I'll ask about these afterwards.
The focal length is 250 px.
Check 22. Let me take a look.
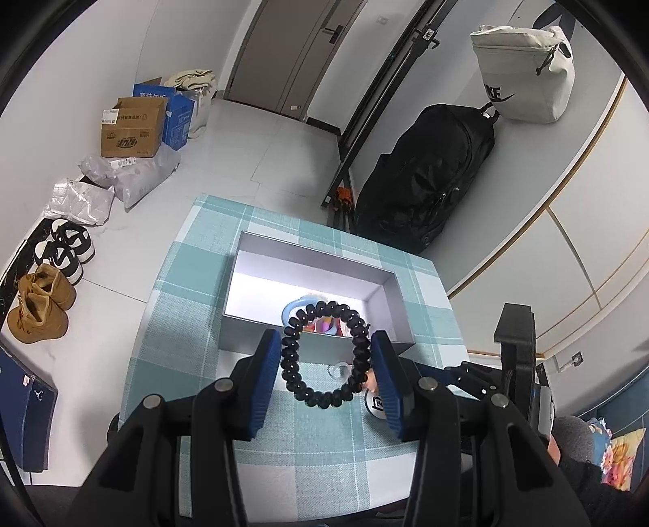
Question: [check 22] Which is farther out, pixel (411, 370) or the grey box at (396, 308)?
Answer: grey box at (396, 308)

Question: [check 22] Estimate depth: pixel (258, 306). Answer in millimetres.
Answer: 257

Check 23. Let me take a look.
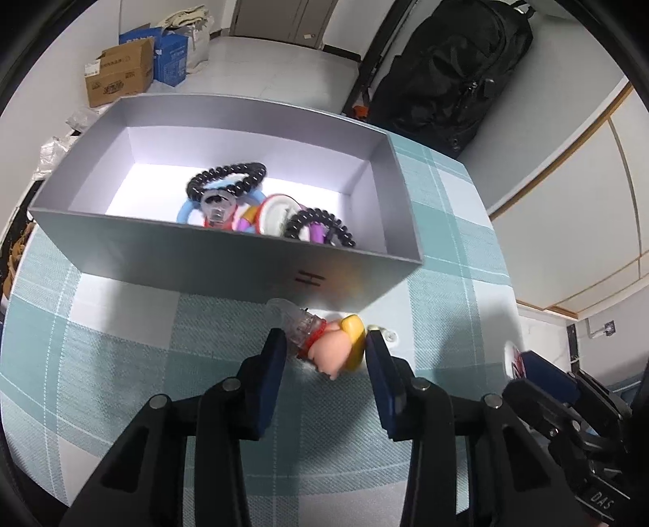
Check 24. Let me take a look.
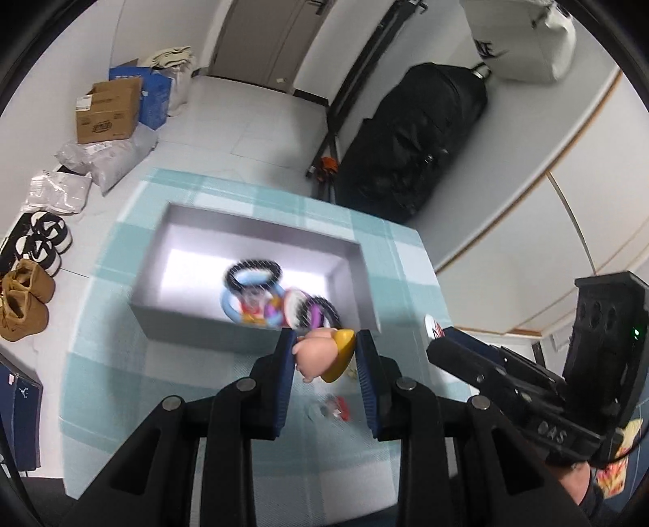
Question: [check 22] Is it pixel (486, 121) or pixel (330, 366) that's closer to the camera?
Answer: pixel (330, 366)

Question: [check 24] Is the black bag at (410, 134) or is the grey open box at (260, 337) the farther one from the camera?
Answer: black bag

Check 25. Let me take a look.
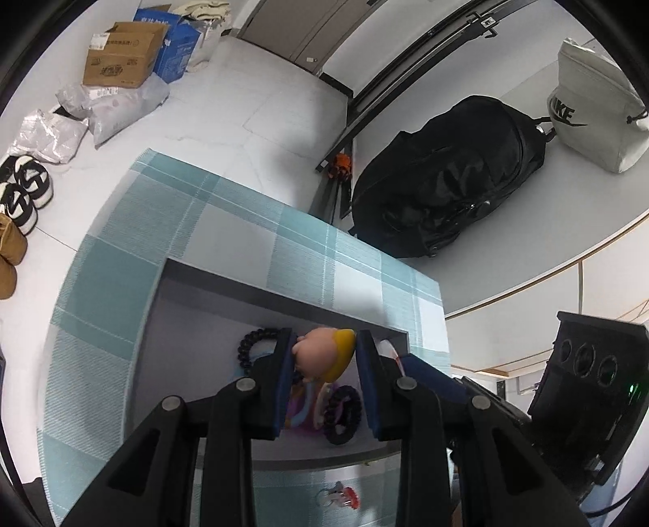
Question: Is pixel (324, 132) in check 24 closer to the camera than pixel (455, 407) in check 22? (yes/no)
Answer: no

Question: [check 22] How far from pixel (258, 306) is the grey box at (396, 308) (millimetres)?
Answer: 150

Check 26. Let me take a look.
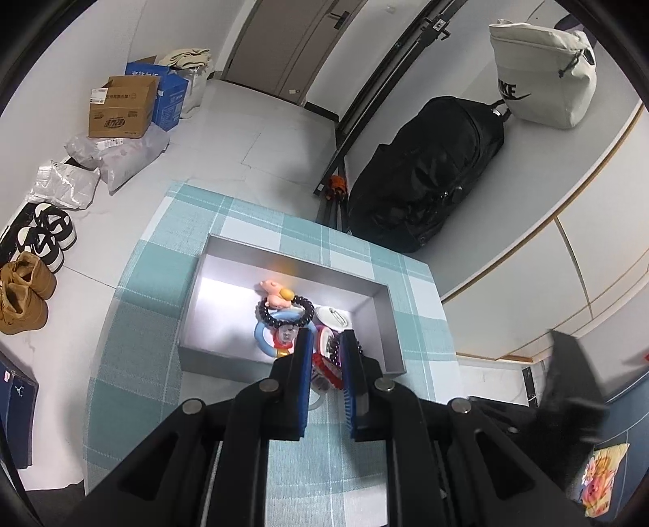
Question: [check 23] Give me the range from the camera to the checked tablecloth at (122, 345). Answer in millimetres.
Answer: 95

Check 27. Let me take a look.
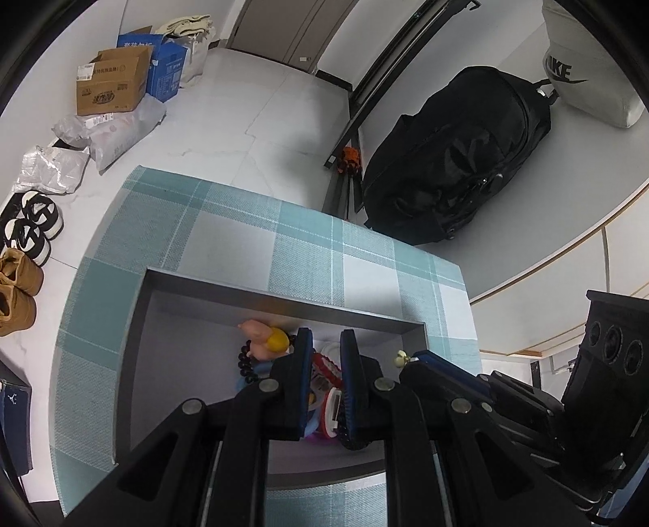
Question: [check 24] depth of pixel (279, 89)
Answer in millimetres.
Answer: 1843

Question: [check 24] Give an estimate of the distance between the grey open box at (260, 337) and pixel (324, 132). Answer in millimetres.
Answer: 1774

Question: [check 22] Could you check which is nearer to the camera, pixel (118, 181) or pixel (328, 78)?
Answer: pixel (118, 181)

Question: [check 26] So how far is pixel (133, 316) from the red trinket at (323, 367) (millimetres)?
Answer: 173

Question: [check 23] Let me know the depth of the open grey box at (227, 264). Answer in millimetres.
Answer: 91

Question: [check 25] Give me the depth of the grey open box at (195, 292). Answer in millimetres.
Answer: 137

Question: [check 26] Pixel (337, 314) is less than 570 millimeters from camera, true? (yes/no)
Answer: yes

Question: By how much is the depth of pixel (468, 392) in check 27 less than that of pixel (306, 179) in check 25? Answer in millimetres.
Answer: 894

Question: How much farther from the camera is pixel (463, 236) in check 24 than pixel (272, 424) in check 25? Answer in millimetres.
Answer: 364

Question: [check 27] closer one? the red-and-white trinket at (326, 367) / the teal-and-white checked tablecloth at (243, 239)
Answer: red-and-white trinket

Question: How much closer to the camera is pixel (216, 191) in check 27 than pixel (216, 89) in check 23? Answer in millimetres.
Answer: 656

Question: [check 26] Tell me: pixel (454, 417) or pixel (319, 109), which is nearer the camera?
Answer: pixel (454, 417)

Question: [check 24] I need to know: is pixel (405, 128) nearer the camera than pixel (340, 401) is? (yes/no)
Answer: no

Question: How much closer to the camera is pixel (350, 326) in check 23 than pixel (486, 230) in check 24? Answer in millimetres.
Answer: 280

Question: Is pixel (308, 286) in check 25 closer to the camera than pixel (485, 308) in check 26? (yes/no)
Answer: yes

